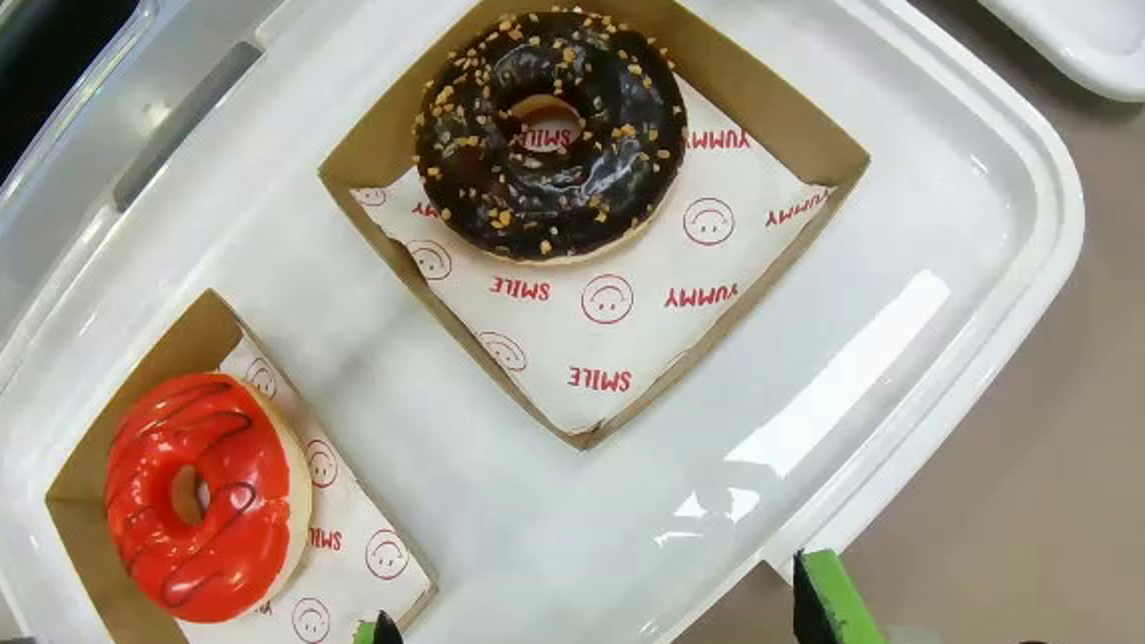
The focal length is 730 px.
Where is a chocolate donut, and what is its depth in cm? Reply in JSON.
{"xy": [520, 203], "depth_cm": 23.6}
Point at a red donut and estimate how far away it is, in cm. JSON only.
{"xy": [206, 571], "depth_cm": 24.2}
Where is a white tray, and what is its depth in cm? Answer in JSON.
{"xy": [574, 561], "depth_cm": 23.9}
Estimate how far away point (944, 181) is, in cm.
22.1
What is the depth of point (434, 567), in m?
0.25
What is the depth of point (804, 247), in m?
0.23
